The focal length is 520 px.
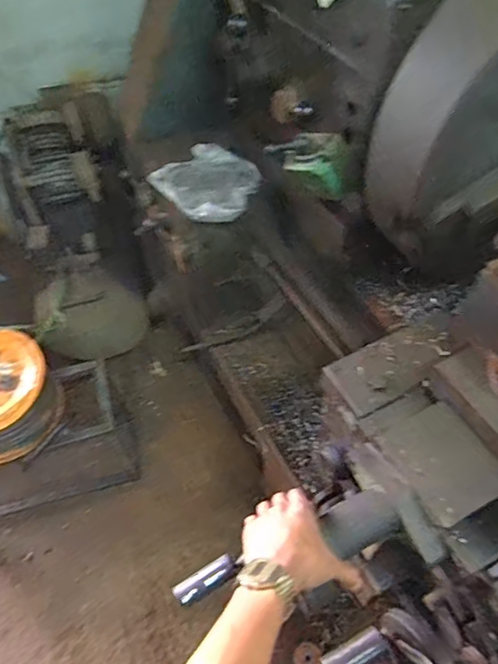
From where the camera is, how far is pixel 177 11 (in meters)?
1.09

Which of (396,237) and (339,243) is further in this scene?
(339,243)

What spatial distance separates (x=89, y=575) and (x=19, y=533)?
282 millimetres

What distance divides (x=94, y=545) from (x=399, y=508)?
3.717 ft

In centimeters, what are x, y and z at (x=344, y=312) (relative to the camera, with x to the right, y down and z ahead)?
(19.1, -4.0, 102.9)

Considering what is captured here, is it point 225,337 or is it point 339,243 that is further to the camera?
point 225,337

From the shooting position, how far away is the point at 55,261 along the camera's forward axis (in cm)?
142.7

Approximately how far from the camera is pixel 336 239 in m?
1.03

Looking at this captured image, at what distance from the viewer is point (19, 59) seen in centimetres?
181.0

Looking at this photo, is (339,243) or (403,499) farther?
(339,243)

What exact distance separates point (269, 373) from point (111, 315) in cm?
51.9

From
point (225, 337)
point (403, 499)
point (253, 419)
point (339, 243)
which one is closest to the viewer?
point (403, 499)

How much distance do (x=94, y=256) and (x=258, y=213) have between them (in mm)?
584

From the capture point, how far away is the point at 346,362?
0.73m

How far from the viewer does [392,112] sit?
0.71 m

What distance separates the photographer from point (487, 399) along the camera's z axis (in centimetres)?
63.0

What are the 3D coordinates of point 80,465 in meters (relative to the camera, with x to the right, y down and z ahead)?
(-0.500, 0.396, 1.534)

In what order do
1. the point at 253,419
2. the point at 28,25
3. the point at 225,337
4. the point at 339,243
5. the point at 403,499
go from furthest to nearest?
the point at 28,25
the point at 225,337
the point at 253,419
the point at 339,243
the point at 403,499

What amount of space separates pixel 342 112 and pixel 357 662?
82.9 cm

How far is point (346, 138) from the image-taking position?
0.85m

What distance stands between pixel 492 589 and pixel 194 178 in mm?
937

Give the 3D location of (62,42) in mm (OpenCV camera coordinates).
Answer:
(-659, -1023, 1825)

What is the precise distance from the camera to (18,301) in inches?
86.65
